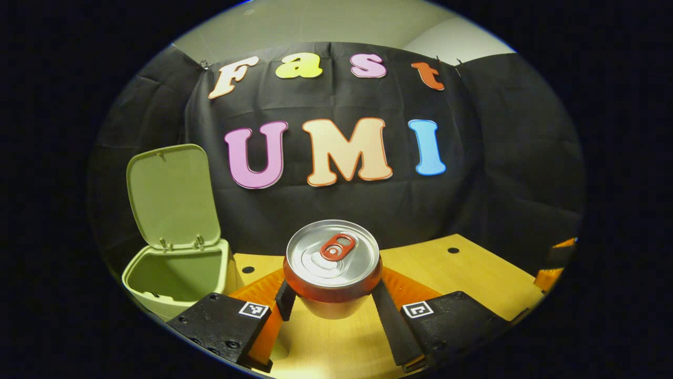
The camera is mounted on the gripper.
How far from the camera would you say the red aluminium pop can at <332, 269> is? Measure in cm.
I'd say 9.2 cm.

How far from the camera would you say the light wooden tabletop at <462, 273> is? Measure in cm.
I'd say 36.2 cm.

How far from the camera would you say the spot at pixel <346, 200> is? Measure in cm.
I'd say 63.2 cm.

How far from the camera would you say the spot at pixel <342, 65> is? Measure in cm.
I'd say 57.0 cm.

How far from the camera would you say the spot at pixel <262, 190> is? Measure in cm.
I'd say 61.2 cm.

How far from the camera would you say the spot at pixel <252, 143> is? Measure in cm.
I'd say 58.8 cm.

